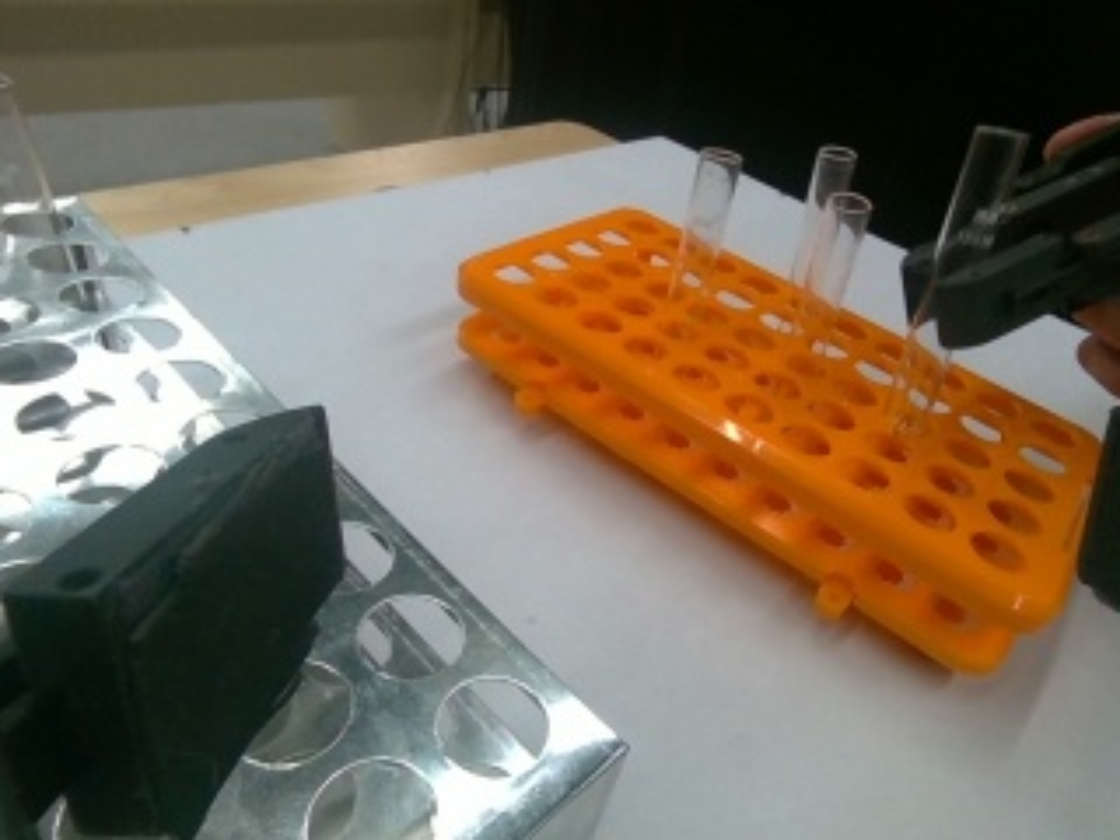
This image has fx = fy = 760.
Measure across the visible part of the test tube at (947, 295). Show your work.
Actual size: about 10.6 cm
Opposite edges: (902, 432), (1003, 130)
Size in pixels = sqrt((1003 - 902)^2 + (432 - 130)^2) = 318 px
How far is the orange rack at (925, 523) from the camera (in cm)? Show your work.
Actual size: about 24.0 cm
Opposite edges: (458, 274), (1072, 580)
Size in pixels = sqrt((1072 - 458)^2 + (580 - 274)^2) = 686 px
Distance = focal length * actual size / size in pixels = 760 * 24.0 / 686 = 26.6 cm
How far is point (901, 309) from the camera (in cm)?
46.5
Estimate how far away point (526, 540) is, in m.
0.262
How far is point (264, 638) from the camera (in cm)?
7.4
